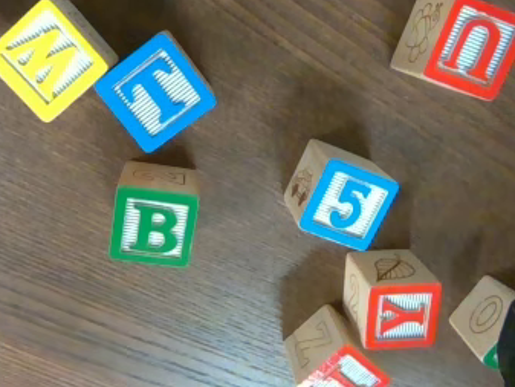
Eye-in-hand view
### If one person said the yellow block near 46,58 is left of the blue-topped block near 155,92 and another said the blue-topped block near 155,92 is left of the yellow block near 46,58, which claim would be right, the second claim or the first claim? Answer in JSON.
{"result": "the first claim"}

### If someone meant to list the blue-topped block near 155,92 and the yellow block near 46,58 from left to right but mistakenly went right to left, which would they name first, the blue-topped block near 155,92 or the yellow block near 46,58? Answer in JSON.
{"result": "the blue-topped block"}

